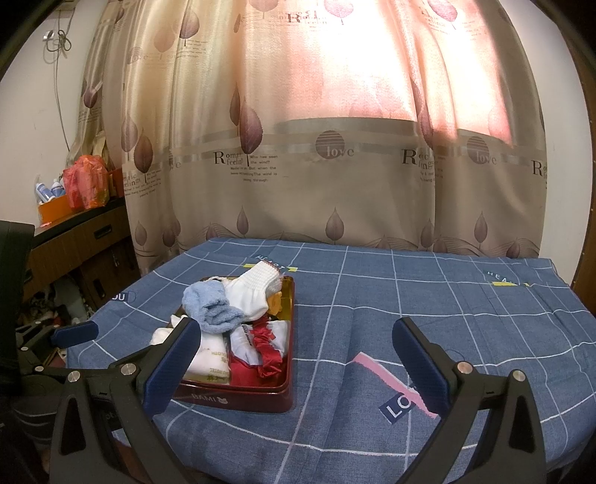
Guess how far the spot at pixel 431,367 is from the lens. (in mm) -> 65 mm
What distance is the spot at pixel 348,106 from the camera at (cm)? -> 49.7 cm
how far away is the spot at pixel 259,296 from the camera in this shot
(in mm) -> 291 mm
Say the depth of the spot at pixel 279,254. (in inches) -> 24.0 in
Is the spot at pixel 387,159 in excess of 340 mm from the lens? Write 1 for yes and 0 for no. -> 1
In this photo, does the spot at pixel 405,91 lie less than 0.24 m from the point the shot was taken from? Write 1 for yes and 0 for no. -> 0
